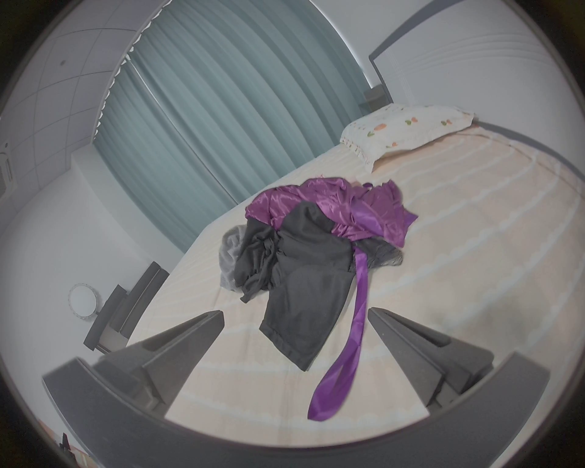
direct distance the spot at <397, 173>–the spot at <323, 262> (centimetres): 33
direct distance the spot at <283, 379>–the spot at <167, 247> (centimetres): 294
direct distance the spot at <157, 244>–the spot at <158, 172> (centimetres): 121
